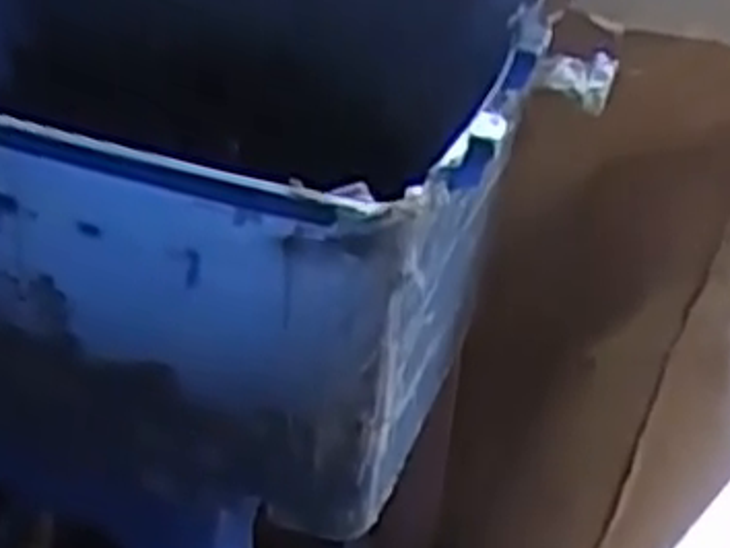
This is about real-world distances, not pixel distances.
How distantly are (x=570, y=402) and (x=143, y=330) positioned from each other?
552 mm

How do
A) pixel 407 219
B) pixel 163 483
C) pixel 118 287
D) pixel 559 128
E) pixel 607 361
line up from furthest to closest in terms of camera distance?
pixel 607 361
pixel 559 128
pixel 163 483
pixel 118 287
pixel 407 219

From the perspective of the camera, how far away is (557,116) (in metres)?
1.01

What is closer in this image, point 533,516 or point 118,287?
point 118,287

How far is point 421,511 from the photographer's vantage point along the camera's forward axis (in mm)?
1379

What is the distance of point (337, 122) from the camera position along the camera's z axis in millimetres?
1038

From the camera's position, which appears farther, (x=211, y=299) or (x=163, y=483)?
(x=163, y=483)

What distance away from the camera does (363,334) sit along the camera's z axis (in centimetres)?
73.7

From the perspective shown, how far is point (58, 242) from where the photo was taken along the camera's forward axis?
0.76 meters

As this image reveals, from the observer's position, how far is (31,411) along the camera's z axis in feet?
2.79

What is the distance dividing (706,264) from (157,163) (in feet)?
1.96

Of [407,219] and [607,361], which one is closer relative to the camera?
[407,219]

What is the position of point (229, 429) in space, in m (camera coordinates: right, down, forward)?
(-0.083, 0.096, 0.810)

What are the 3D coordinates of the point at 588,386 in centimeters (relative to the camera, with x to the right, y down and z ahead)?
(20.4, 10.3, 119.8)

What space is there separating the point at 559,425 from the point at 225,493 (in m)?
0.48

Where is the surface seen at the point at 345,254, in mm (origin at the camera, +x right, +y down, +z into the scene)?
(-10, -10, 693)

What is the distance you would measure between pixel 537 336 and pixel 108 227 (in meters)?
0.56

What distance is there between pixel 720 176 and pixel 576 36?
0.780ft

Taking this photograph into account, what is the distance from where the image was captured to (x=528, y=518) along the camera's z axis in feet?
4.29

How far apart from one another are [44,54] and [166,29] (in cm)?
10.1

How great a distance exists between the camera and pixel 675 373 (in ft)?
3.95

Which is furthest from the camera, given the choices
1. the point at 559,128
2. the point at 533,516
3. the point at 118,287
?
the point at 533,516

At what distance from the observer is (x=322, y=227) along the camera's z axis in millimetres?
683
